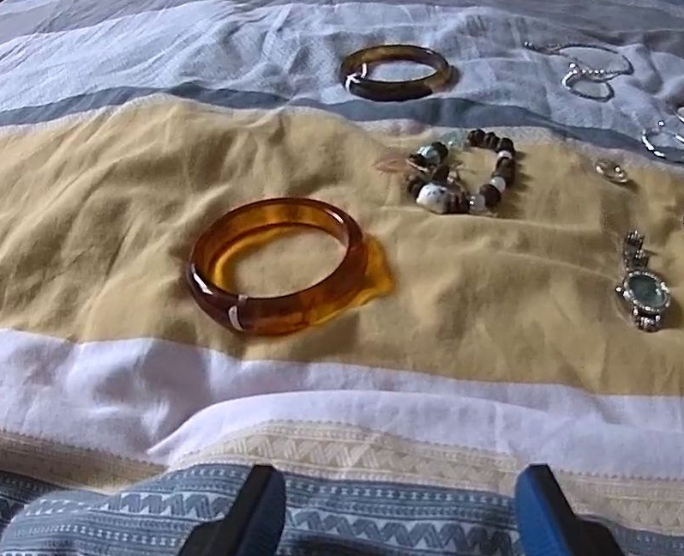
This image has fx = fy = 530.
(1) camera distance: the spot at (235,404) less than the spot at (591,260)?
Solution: Yes.
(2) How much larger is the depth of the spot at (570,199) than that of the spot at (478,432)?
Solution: 8.7 centimetres.
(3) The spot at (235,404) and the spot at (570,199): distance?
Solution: 18.8 centimetres.
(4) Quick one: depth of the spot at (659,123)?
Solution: 31.2 centimetres.
